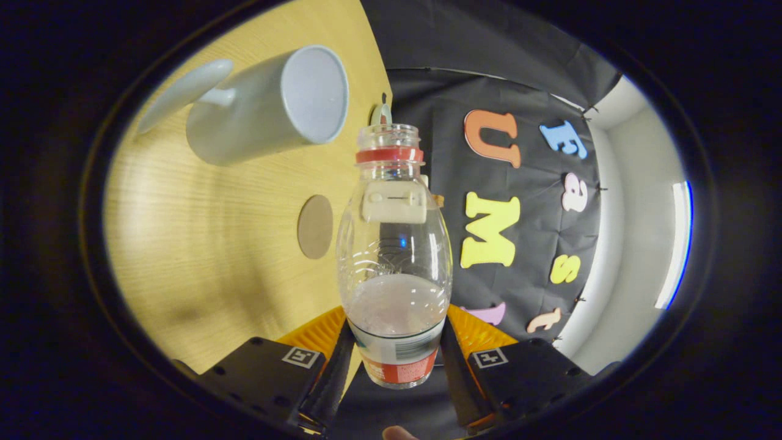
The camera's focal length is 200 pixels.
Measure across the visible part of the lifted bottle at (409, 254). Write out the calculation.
Physical size ≈ 5.7 cm
Edge pixels: (337, 259), (450, 252)
Size in pixels = √((450 - 337)² + (259 - 252)²) = 113 px
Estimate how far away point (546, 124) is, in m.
0.743
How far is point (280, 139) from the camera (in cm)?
7.6
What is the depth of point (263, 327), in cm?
15.6
